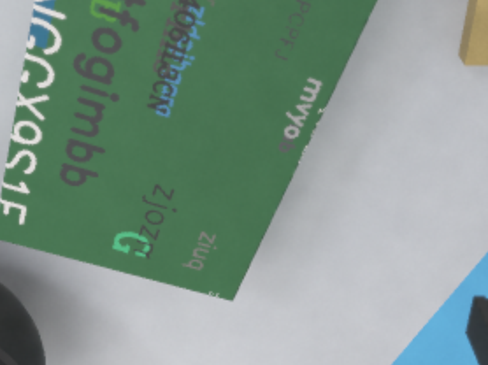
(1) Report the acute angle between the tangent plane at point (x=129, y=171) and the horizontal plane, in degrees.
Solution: 0
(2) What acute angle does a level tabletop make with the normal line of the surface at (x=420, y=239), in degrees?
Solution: 90
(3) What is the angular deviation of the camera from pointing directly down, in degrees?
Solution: 34
